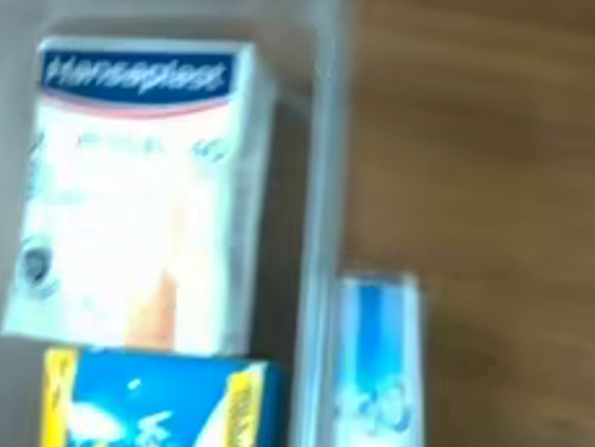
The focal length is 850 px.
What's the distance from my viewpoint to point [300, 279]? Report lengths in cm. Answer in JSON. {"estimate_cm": 32.2}
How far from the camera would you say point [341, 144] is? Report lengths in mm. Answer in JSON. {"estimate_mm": 327}
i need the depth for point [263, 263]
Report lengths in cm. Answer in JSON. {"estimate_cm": 32.7}
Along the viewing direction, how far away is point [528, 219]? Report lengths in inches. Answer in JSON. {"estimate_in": 12.4}
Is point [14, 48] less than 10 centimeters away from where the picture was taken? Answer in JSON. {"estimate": false}
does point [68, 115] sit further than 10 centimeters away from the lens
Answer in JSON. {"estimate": true}
